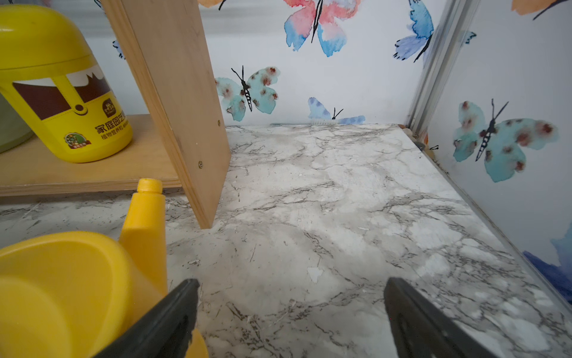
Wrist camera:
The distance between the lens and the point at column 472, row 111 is 34.2 centimetres.
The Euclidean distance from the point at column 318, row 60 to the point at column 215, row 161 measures 28.6 centimetres.
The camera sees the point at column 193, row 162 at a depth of 20.6 centimetres.
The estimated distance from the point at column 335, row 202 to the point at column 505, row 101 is 29.1 centimetres.
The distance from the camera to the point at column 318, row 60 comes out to 40.2 centimetres.
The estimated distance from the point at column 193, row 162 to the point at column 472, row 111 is 44.7 centimetres.
